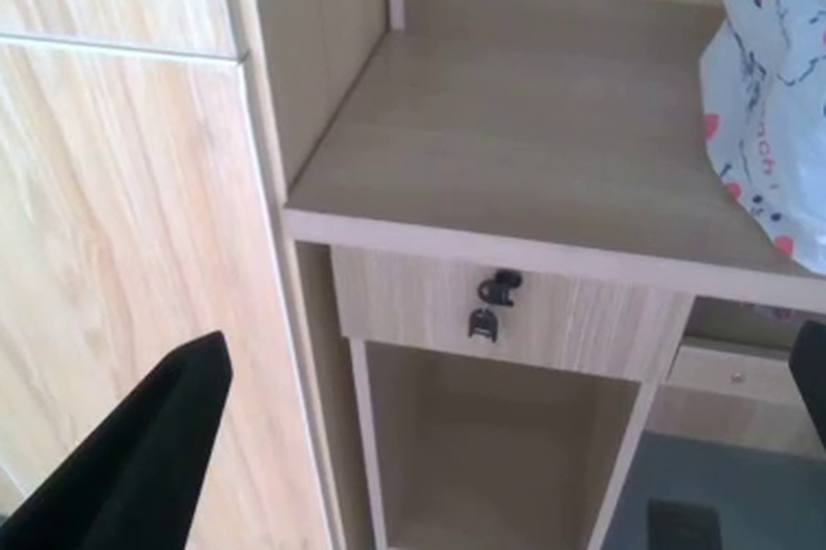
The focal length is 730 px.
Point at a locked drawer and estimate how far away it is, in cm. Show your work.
Pixel: (551, 322)
Edge pixels: (338, 291), (679, 339)
Apparent size = sqrt((679 - 338)^2 + (339 - 291)^2) = 344 px
Physical size: about 27.3 cm
Depth = focal length * physical size / apparent size = 730 * 27.3 / 344 = 57.9 cm
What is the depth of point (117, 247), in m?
0.582
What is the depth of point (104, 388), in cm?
72.8
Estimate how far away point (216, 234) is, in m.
0.554
